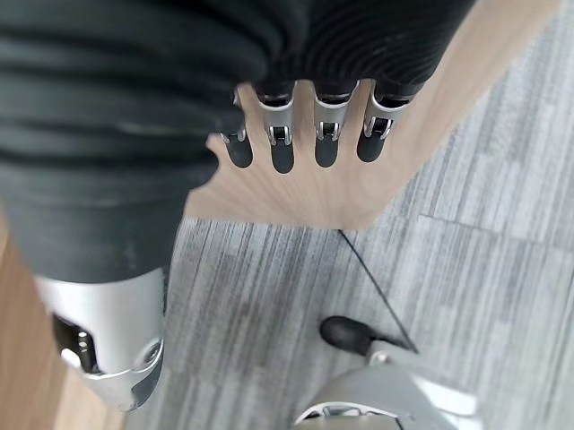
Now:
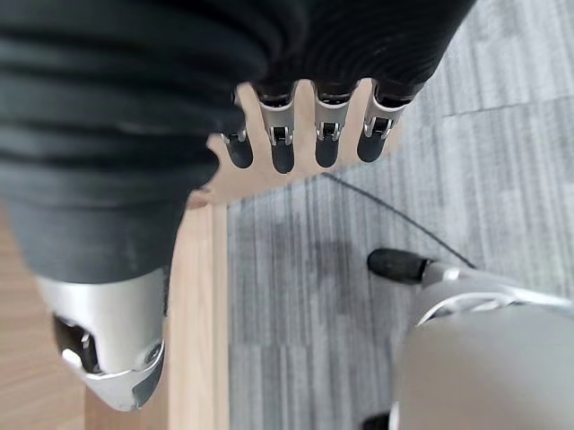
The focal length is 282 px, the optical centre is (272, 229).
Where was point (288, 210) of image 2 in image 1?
[243, 244]
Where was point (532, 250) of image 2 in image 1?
[445, 367]
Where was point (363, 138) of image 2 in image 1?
on the gripper
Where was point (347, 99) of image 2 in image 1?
on the gripper
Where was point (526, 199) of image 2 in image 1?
[458, 320]
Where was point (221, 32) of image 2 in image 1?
on the gripper
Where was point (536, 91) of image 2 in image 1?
[510, 225]
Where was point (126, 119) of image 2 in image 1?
on the gripper
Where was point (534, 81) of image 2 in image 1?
[513, 213]
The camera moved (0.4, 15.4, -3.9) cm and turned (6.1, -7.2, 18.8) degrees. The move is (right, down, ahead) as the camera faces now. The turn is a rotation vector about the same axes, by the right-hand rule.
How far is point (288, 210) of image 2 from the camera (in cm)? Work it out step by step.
Match in image 1: (243, 244)
Lens distortion: small
Corrected for the turn = (243, 244) rotated by (-6.1, 7.2, -18.8) degrees = (289, 277)
Parallax in y = 277 - 210 = 67 px
Pixels from centre = 277 - 229 = 48 px
Depth = (focal length * move down - pixels from centre * move ahead) / parallax = (282 * 15.4 - 48 * (-3.9)) / 67 = (4342.8 - (-187.2)) / 67 = 4530 / 67 = 67.6 cm
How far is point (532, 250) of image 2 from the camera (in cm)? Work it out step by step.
Match in image 1: (445, 367)
Lens distortion: small
Corrected for the turn = (445, 367) rotated by (-6.1, 7.2, -18.8) degrees = (557, 341)
Parallax in y = 341 - 250 = 91 px
Pixels from centre = 341 - 229 = 112 px
Depth = (focal length * move down - pixels from centre * move ahead) / parallax = (282 * 15.4 - 112 * (-3.9)) / 91 = (4342.8 - (-436.8)) / 91 = 4779.6 / 91 = 52.5 cm
